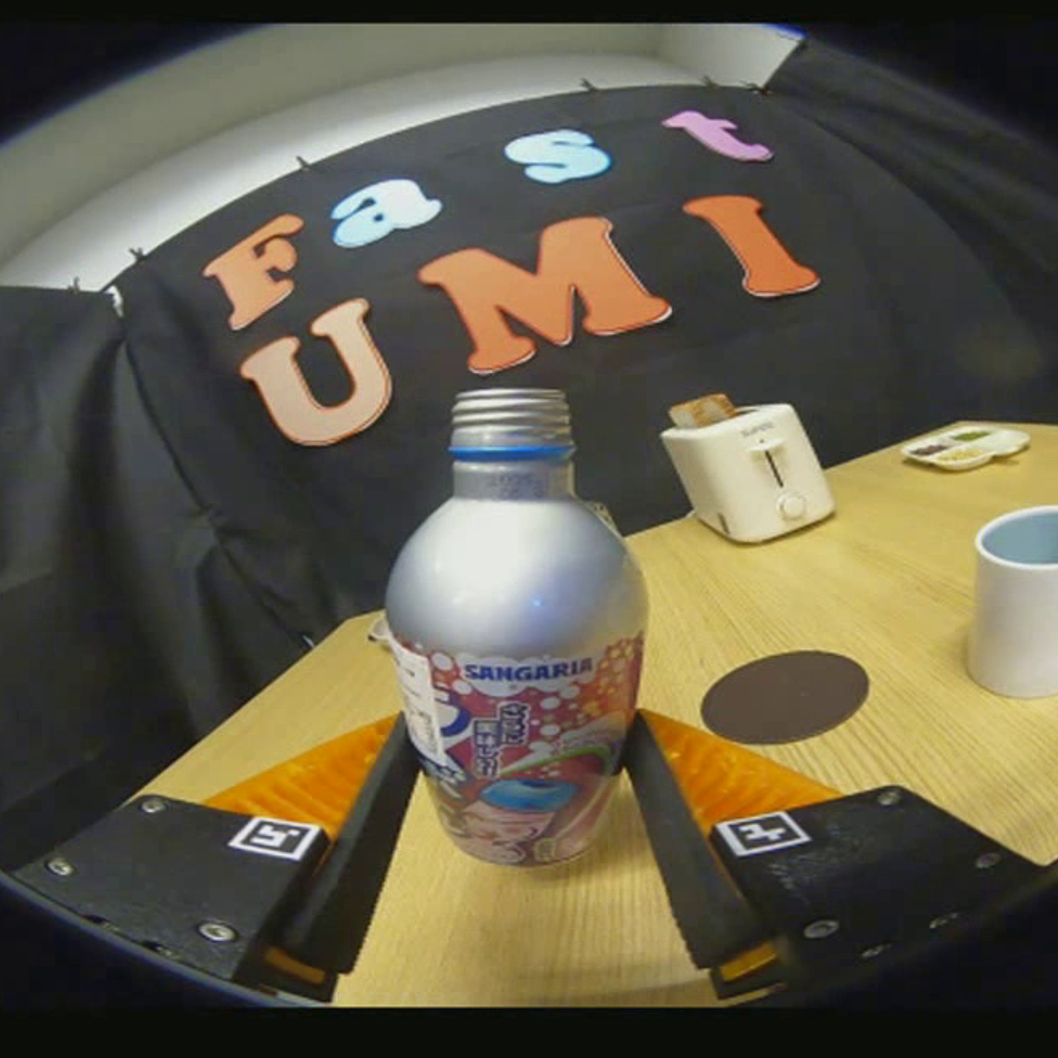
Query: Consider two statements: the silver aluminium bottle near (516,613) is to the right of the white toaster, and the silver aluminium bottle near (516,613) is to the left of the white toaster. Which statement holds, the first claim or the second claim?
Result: The second claim
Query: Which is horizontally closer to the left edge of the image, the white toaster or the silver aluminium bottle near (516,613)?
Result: The silver aluminium bottle
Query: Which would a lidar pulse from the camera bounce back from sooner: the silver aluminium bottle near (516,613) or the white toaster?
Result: The silver aluminium bottle
